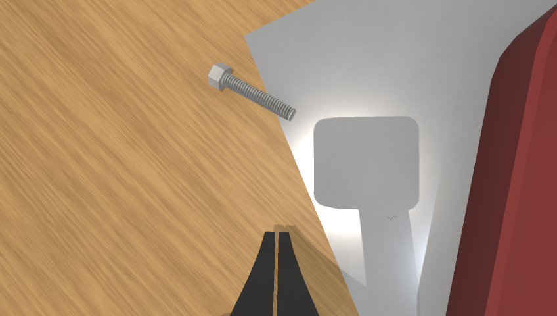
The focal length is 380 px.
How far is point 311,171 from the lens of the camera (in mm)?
159

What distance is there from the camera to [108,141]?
177mm

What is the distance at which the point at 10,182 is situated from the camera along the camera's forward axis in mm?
186

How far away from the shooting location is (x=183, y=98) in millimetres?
171

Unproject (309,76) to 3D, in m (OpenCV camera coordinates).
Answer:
(0.013, -0.035, 0.161)

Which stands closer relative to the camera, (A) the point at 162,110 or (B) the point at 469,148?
(B) the point at 469,148

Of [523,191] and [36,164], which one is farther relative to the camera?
[36,164]

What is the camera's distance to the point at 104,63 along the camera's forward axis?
17.9cm

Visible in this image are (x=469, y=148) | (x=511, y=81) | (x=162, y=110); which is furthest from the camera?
(x=162, y=110)

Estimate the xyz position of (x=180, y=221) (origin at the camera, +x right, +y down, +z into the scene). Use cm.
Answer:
(-4.4, 2.8, 17.0)

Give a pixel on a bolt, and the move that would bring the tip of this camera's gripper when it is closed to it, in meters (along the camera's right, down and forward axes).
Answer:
(244, 89), offset (-0.014, -0.060, 0.014)

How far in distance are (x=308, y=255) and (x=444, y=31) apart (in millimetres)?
106

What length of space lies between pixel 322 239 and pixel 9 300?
154 mm

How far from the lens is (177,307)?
16.8 cm

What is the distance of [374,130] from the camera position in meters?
0.155

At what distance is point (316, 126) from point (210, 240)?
0.221ft

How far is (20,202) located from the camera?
0.185 metres

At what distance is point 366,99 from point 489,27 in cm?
5.4
